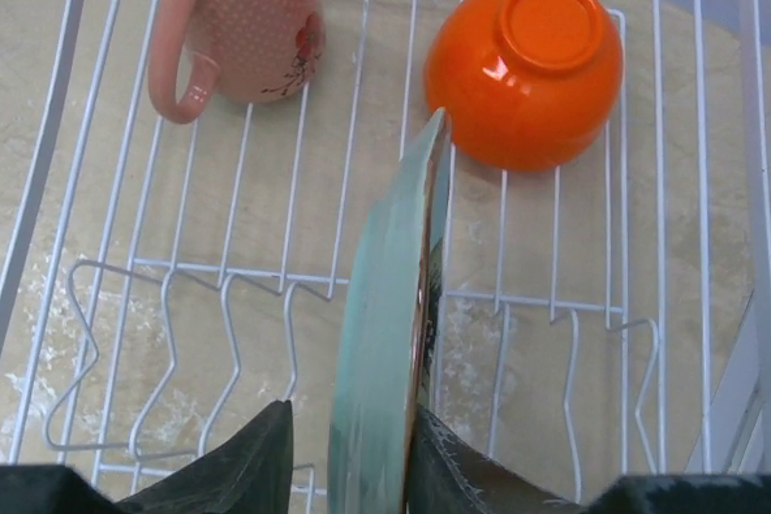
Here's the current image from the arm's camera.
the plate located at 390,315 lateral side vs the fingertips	Right
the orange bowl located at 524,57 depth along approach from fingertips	19 centimeters
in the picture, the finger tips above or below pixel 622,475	Above
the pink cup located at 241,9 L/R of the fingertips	Left
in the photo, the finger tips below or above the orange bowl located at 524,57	Below
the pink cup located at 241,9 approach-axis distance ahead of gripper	19 centimeters
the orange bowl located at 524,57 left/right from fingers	Right: 9 centimeters
